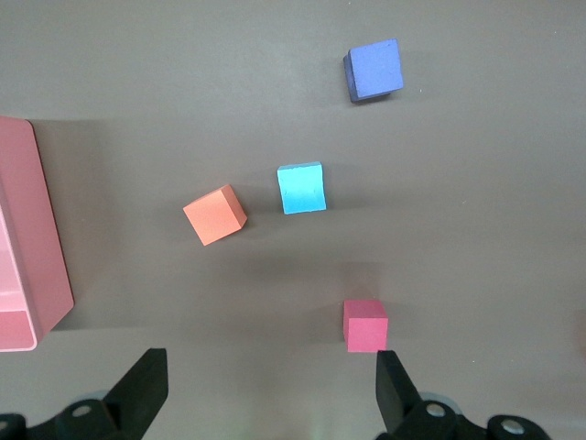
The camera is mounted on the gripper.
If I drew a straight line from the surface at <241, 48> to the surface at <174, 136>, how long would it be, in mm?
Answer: 156 mm
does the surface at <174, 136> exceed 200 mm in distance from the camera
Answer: yes
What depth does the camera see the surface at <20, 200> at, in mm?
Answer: 464 mm
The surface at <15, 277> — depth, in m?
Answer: 0.566 m
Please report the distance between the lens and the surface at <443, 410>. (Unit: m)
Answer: 0.101 m
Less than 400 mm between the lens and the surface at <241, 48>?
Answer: no
